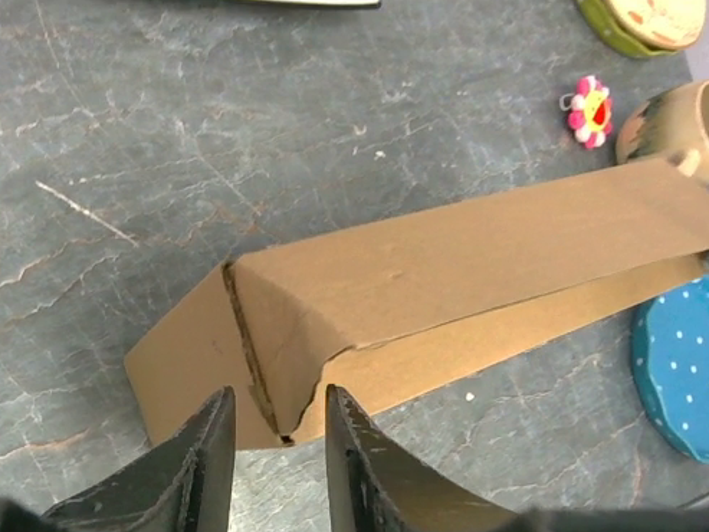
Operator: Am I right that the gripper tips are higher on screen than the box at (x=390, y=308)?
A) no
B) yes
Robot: A
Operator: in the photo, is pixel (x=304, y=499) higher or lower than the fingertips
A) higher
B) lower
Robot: B
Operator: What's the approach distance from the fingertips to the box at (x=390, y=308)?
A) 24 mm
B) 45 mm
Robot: A
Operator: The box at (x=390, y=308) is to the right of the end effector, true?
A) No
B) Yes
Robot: B
